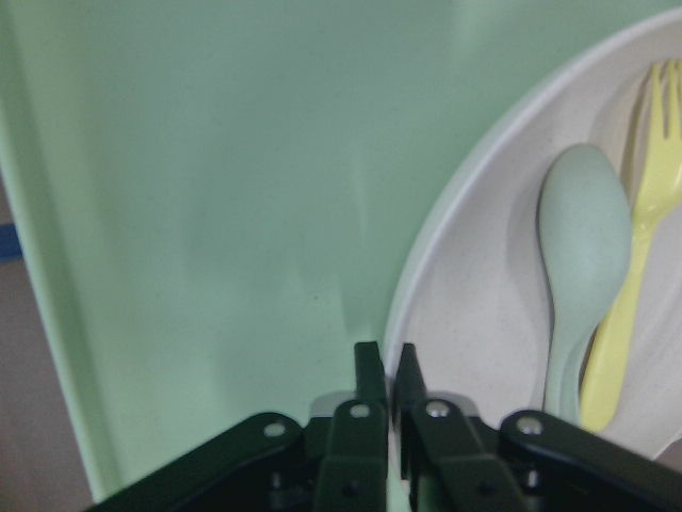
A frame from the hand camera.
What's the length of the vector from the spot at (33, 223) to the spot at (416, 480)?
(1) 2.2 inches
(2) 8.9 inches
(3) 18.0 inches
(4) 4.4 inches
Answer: 4
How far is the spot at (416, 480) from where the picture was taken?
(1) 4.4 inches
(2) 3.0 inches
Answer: 1
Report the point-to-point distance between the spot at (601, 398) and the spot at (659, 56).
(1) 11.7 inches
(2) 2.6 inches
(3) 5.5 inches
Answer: 3
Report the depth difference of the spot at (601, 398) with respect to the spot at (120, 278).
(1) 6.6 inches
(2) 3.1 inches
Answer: 2
